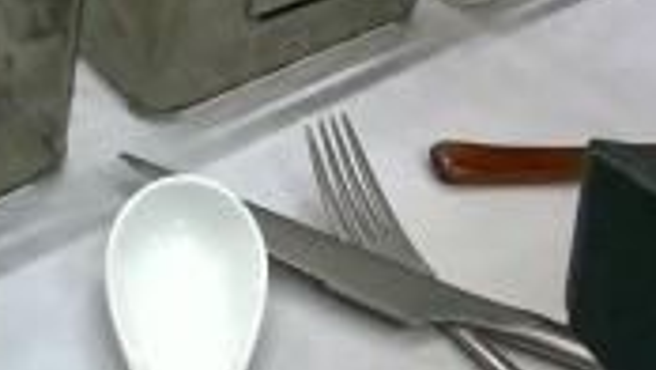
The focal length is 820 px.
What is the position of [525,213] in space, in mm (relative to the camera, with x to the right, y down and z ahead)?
(65, 9, 288)

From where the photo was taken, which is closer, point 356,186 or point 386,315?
point 386,315

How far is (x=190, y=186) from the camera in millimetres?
221

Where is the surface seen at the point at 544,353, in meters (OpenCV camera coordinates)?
(0.059, 0.046, 0.242)

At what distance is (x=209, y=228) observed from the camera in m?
0.221

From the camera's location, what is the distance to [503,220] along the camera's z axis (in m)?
0.283

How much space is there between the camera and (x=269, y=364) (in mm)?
216

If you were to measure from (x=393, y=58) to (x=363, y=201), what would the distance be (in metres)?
0.089

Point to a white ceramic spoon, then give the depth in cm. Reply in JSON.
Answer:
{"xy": [186, 300], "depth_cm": 21.3}

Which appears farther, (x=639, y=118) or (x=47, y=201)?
(x=639, y=118)

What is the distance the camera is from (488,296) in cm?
25.6

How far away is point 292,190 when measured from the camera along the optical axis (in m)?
0.264

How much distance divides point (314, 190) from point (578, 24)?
7.52 inches

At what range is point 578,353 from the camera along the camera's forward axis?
0.797 ft

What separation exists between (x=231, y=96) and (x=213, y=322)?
103 millimetres

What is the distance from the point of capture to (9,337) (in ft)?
0.648

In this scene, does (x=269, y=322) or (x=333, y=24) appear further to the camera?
(x=333, y=24)
